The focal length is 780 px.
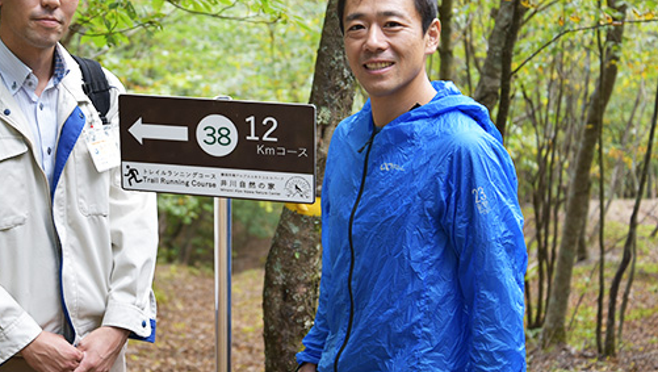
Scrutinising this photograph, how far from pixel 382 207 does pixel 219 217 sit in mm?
605

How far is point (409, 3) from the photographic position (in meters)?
2.04

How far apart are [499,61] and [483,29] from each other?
3740mm

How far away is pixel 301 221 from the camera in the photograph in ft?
10.3

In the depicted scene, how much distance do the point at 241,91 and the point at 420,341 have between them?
11432mm

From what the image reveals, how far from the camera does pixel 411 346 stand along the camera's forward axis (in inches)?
74.3

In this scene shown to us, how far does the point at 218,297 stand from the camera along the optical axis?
2.35 metres

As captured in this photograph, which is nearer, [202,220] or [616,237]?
[616,237]

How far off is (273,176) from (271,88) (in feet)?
33.9

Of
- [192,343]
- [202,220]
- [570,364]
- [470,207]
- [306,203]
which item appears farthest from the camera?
[202,220]

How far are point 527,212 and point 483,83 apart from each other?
10.6 meters

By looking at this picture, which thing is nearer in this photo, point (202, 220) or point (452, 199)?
point (452, 199)

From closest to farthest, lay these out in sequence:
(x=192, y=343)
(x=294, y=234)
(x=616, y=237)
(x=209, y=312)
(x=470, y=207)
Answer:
(x=470, y=207) < (x=294, y=234) < (x=192, y=343) < (x=209, y=312) < (x=616, y=237)

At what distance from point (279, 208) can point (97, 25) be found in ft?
50.8

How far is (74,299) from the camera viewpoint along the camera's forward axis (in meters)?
2.21

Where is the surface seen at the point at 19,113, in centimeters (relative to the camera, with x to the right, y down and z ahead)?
(-88, -21, 216)

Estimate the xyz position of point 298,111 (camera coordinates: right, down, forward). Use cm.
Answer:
(-9, -21, 222)

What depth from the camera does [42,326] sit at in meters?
2.18

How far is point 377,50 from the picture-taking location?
1992 millimetres

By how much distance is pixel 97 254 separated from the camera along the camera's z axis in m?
2.26

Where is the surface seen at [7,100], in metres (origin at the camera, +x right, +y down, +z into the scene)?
(-0.92, -0.24, 2.16)

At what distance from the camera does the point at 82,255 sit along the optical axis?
87.8 inches

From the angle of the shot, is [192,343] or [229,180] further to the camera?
[192,343]
